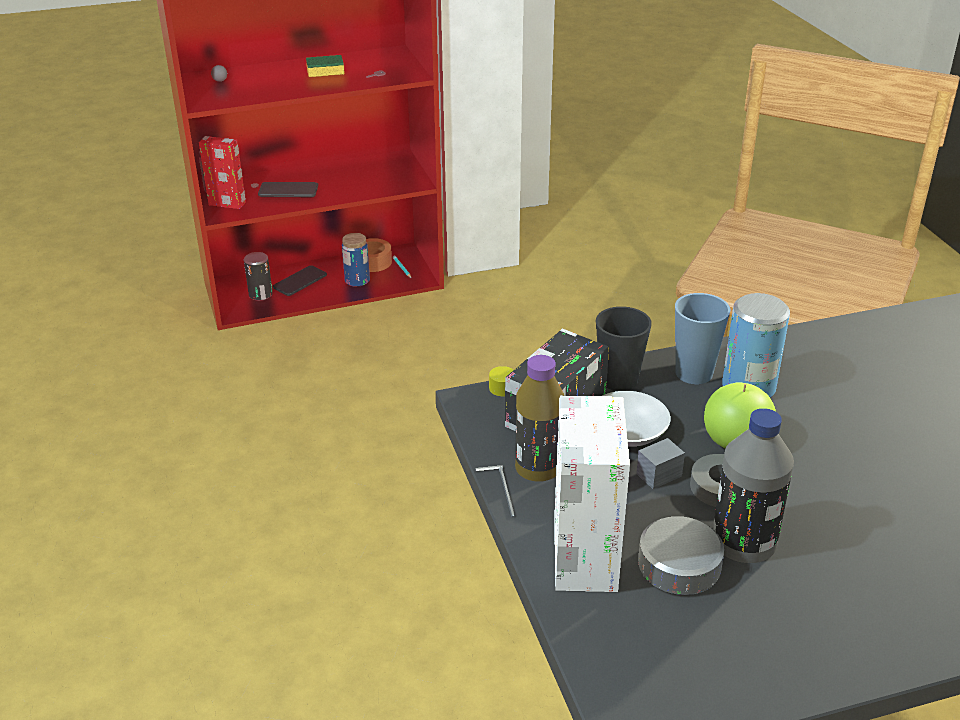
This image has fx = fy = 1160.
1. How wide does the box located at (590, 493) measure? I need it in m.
Approximately 0.07 m.
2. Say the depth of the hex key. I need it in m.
Depth: 1.30 m.
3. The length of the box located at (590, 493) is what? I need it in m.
around 0.20 m
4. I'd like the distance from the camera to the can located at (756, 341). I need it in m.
The depth is 1.37 m.
